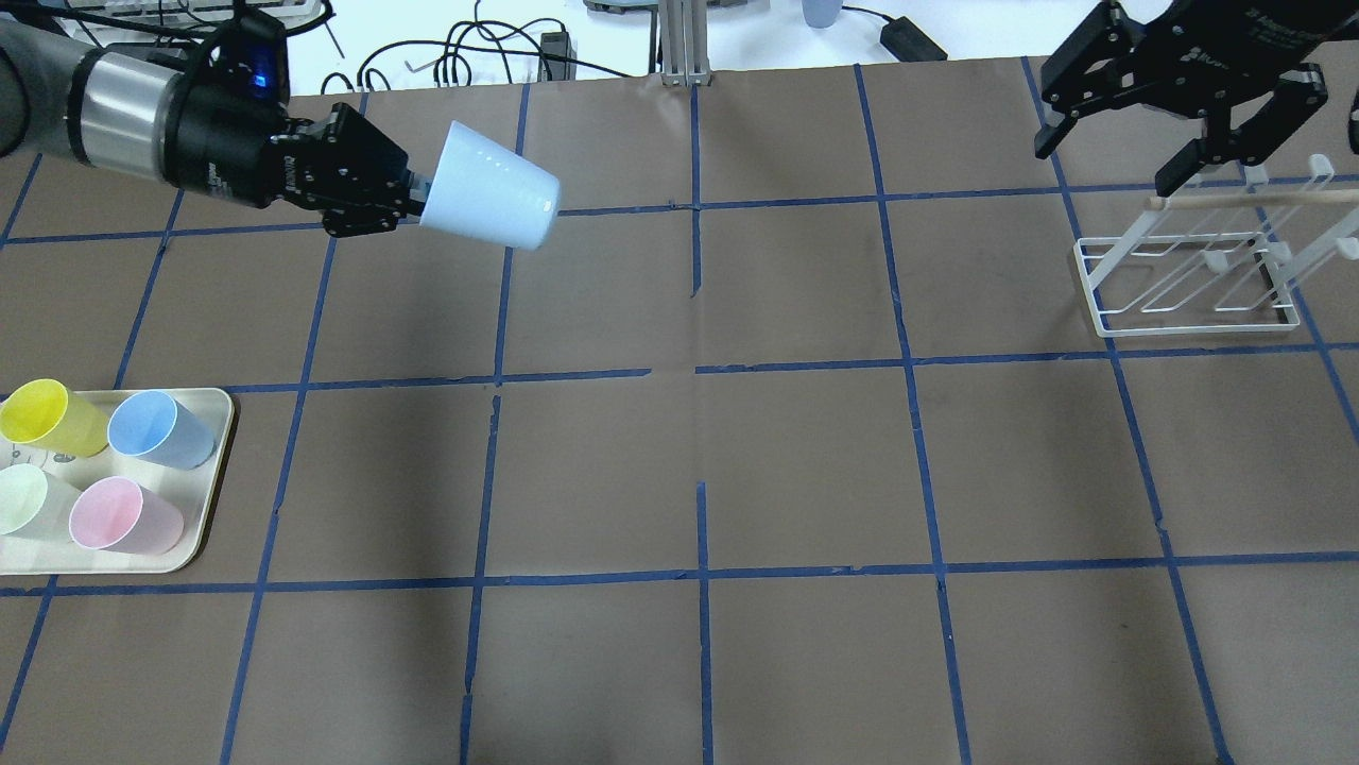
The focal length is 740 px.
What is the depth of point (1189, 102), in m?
0.449
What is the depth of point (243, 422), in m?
0.889
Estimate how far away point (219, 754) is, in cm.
73.8
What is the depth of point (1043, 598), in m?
0.756
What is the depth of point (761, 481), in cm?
82.7
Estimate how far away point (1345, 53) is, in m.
1.023
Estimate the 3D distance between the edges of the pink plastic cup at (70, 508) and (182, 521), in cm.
10.1
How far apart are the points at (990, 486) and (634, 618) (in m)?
0.408
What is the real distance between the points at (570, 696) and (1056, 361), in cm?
65.5
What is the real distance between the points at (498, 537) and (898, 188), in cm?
66.7
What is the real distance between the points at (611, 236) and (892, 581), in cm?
54.3
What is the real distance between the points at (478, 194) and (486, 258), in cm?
48.0
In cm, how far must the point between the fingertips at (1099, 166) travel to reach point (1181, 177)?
5.0
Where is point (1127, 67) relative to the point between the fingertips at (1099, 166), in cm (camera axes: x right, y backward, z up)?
-1.4, 5.5, 4.6
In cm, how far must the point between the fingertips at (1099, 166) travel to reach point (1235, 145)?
7.6
